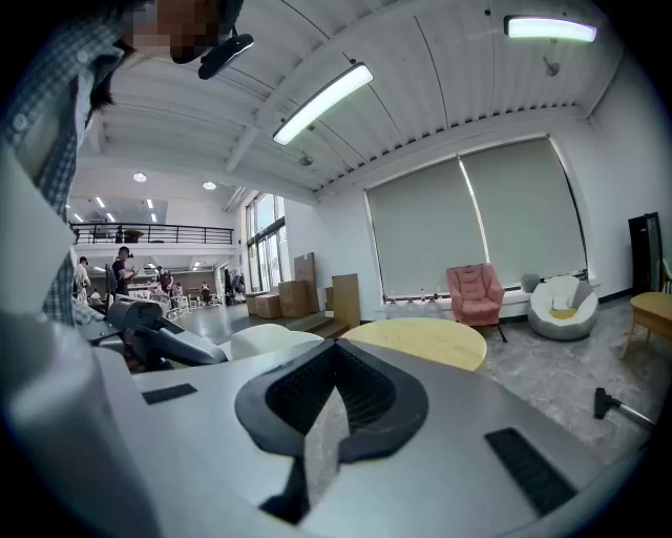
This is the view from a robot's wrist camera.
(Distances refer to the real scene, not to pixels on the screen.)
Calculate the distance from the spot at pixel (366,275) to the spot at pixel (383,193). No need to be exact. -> 5 ft
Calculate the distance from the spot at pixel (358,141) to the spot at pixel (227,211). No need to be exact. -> 23 ft
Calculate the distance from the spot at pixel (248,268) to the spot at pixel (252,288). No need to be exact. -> 3 ft
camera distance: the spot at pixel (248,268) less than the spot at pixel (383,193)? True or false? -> false
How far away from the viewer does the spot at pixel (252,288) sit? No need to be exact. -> 20 ft
